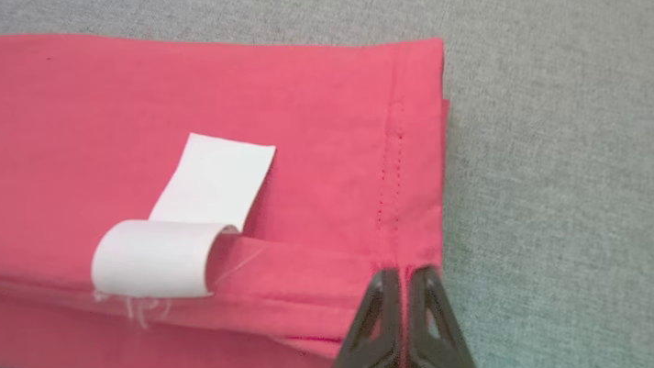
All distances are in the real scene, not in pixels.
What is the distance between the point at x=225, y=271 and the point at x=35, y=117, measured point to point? 9.8 cm
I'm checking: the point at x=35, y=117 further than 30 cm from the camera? No
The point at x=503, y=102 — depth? 17.7 cm
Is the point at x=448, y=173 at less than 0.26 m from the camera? Yes
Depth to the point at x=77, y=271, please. 13.1 cm
